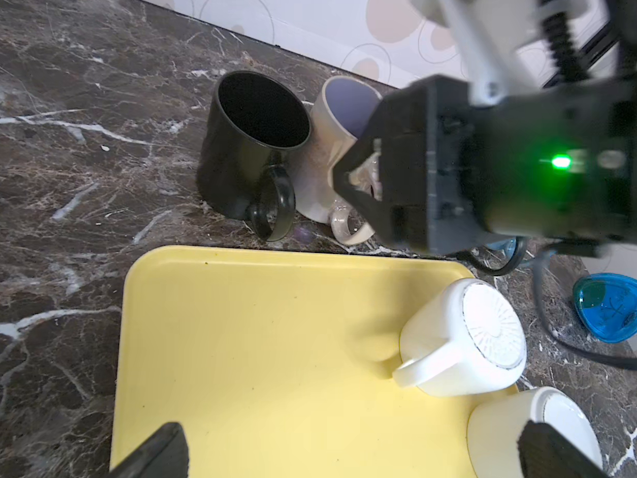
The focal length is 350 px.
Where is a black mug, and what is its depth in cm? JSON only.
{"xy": [258, 125], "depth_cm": 33.1}
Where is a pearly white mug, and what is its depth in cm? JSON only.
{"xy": [347, 99], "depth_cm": 34.5}
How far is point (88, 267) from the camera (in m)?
0.253
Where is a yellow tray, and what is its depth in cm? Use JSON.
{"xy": [330, 465], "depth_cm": 26.8}
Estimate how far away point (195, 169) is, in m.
0.338
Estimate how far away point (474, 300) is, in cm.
30.5
